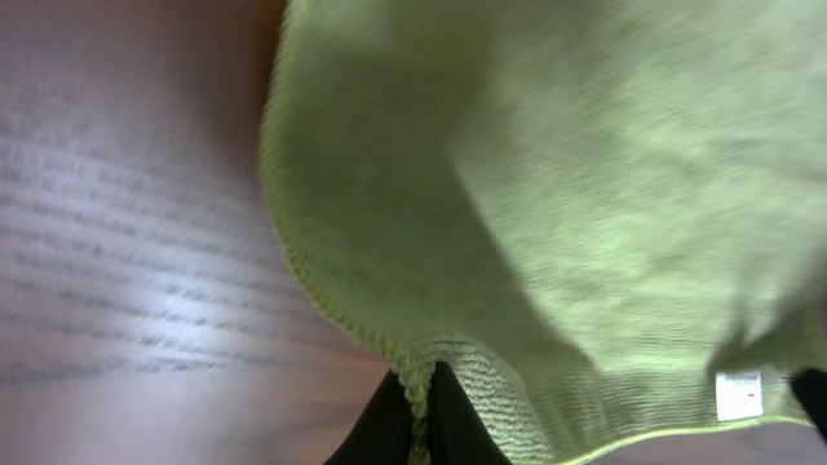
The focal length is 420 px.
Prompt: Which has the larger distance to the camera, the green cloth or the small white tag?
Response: small white tag

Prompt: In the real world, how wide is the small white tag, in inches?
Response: 1

